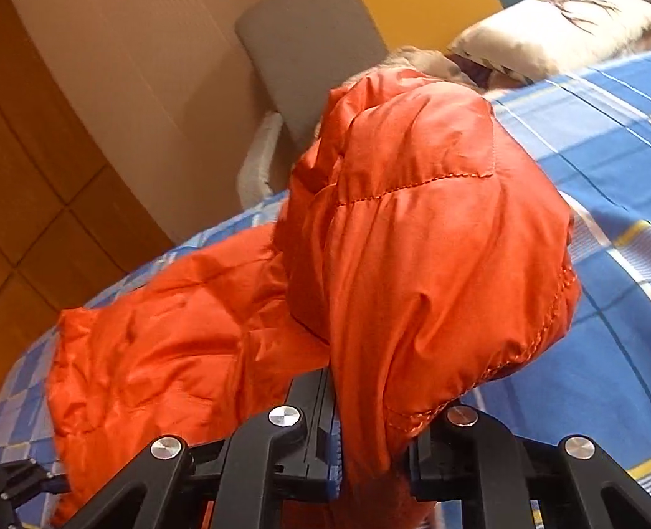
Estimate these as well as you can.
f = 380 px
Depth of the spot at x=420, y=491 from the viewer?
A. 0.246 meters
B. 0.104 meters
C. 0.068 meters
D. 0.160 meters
C

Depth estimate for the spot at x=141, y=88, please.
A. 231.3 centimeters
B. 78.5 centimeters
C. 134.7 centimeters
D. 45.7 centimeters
C

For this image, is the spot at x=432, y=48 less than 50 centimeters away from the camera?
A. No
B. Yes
A

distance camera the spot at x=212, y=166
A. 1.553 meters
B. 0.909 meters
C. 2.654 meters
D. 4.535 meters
A

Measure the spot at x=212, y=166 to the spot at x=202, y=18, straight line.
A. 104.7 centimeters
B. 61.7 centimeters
B

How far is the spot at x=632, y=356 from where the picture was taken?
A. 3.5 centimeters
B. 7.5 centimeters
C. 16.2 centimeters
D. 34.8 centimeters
C

